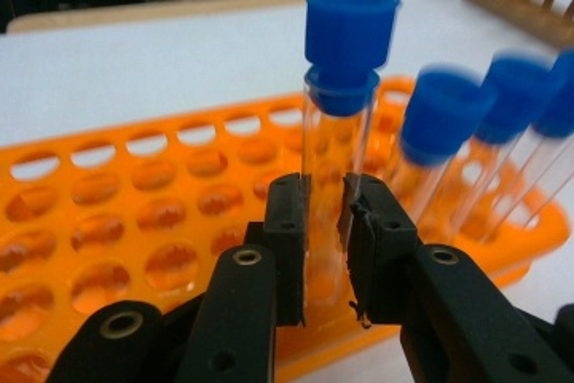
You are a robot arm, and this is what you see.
Prompt: To pan the camera from the test tube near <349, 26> toward the blue cap near <450, 102>, which way should it not turn, right or left?
A: right B: left
Response: B

Prompt: Would it be a mistake to describe the test tube as being to the left of the blue cap near <450, 102> in this photo?
A: no B: yes
Response: A

